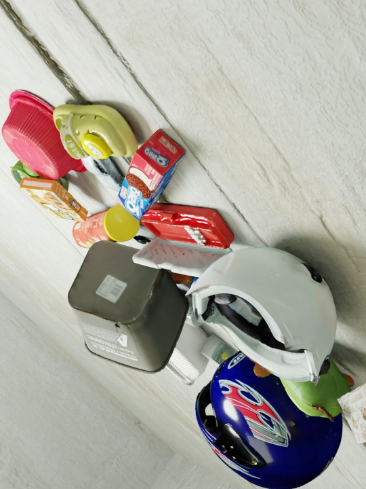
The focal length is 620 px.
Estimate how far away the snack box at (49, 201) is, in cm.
121.8
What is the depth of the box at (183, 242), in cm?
105.6
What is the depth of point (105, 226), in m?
1.24
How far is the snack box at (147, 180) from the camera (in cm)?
98.2
